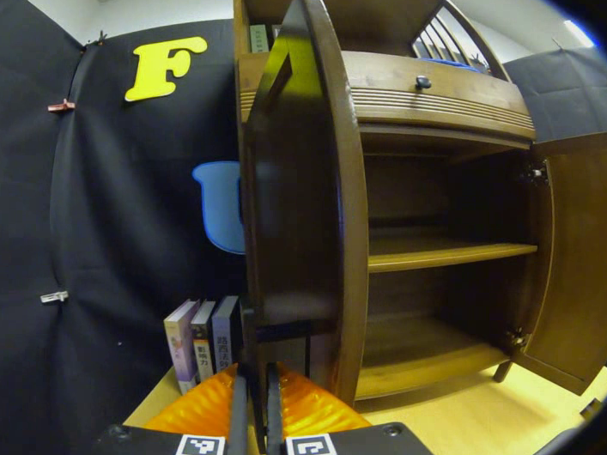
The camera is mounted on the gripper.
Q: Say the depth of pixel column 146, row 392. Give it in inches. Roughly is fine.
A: 30 in
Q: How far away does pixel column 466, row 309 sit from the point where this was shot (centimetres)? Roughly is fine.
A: 69 cm
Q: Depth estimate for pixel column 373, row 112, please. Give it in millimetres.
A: 370 mm
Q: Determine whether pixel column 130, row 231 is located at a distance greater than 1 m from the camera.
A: no
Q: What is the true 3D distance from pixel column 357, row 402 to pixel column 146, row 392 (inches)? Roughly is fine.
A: 32 in
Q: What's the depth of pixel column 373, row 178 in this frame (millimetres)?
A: 749 mm
